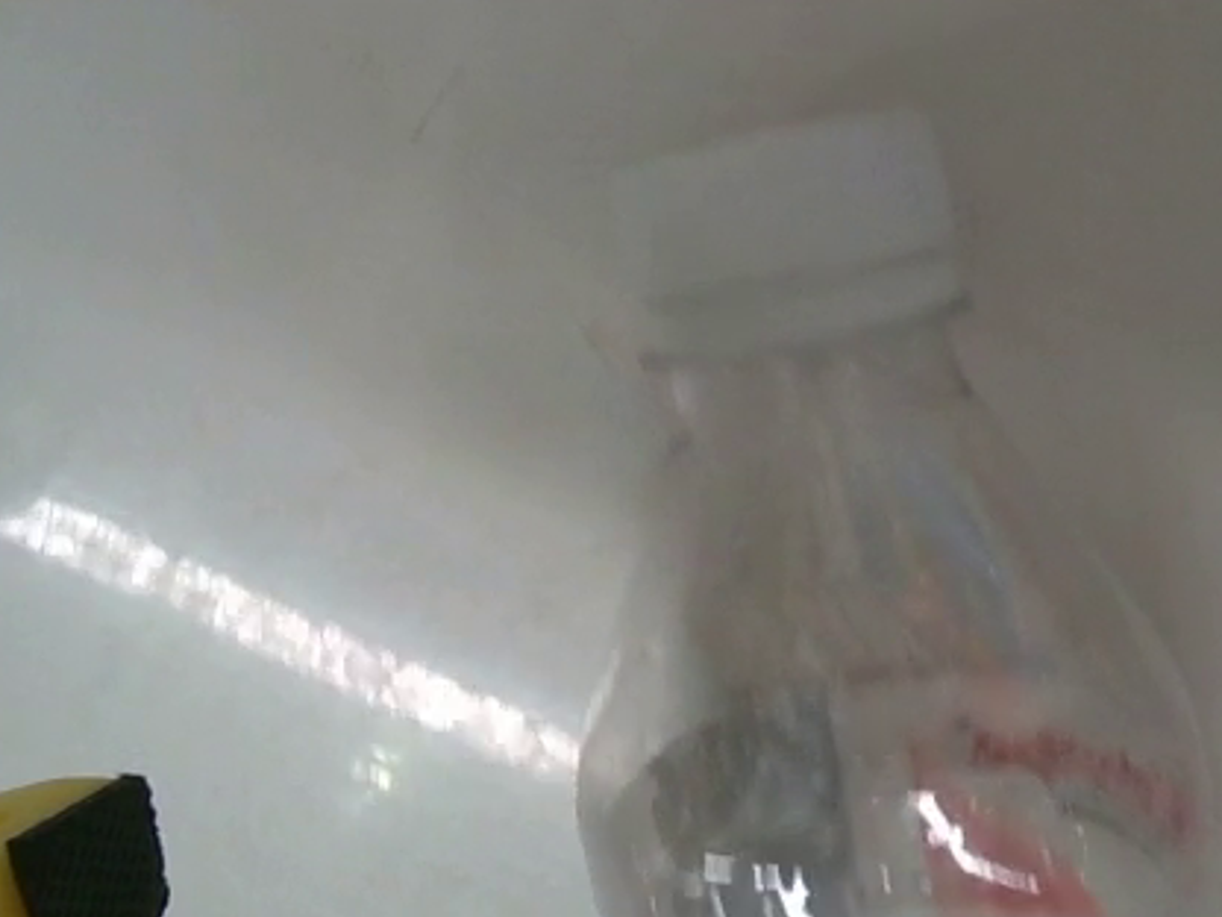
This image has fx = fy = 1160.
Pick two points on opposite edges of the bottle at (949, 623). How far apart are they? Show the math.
Actual span ≈ 6.9 cm
Edges: (624, 623), (1141, 623)
Span in the image = 1141 - 624 = 517 px
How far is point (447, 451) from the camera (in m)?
0.154
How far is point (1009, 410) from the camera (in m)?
0.149
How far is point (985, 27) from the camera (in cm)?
14.0
